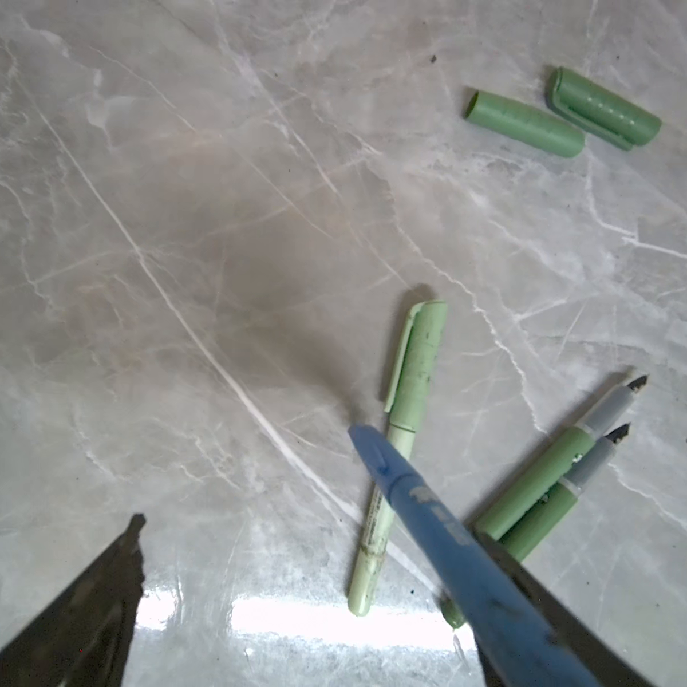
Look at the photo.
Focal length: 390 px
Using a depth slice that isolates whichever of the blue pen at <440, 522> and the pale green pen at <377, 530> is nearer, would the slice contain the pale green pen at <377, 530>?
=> No
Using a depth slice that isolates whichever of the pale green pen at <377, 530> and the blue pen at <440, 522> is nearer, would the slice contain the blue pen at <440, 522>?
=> Yes
